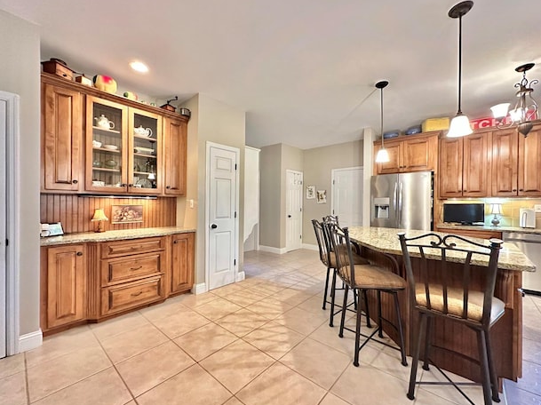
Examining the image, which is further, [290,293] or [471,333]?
[290,293]

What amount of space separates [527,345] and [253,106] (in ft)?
13.1

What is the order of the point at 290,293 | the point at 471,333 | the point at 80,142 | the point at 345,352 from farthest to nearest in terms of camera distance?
the point at 290,293, the point at 80,142, the point at 345,352, the point at 471,333

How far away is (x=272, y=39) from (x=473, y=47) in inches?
73.6

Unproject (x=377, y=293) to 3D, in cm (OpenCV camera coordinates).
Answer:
(100, 85, 219)

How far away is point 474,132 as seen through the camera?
371 cm

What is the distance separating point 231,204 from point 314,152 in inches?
137

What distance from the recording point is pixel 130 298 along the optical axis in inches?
101

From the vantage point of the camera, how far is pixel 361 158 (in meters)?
5.29

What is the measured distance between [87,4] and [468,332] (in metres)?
3.62

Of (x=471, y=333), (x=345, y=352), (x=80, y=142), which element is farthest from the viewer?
(x=80, y=142)

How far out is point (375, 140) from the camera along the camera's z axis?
4646 millimetres

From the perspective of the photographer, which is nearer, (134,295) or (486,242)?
(486,242)

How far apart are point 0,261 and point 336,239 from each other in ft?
8.91

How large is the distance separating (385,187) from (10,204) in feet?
15.9

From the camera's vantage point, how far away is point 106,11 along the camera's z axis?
1.80m

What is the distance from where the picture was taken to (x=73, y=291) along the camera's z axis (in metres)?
2.20

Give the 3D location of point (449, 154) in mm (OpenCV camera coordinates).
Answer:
(2997, -794, 3907)

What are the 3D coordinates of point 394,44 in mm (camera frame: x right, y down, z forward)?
(1139, -1444, 2148)

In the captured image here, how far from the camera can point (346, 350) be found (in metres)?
1.95

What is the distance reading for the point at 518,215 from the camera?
3567 millimetres

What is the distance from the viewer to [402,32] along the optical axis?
1.99 metres

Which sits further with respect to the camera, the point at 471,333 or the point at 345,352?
the point at 345,352
